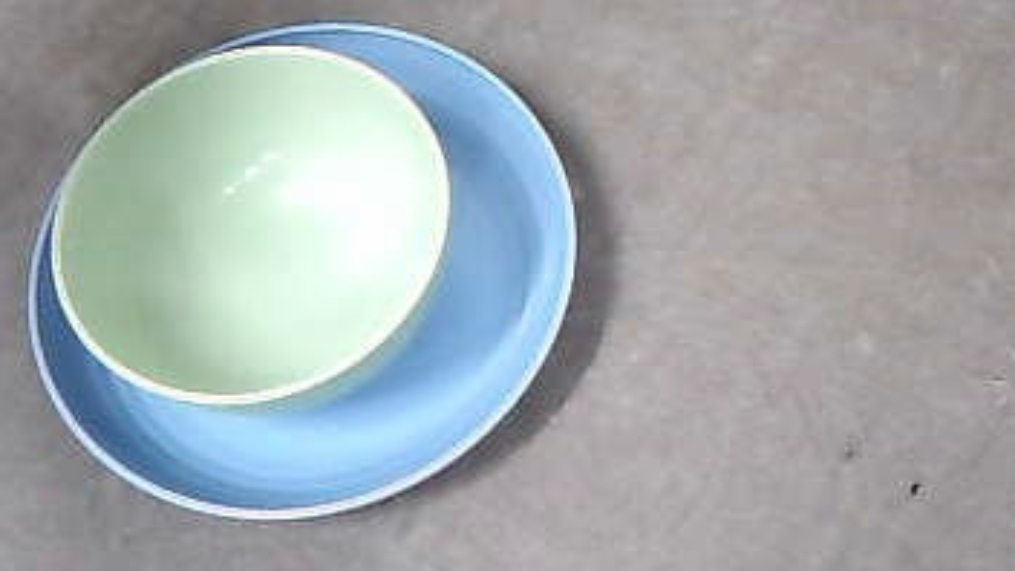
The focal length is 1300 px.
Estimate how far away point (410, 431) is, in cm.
46.2
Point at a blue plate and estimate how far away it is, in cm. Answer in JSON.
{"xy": [350, 451], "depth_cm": 46.1}
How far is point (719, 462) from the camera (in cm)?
45.4
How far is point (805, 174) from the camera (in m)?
0.492
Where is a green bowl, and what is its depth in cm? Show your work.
Location: (252, 211)
Edges: (250, 50), (250, 402)
Span in the image = 402 - 50 = 352 px
Actual span ≈ 12.4 cm
Distance from the camera = focal length · actual span / span in the image = 1300 · 12.4 / 352 = 45.8 cm
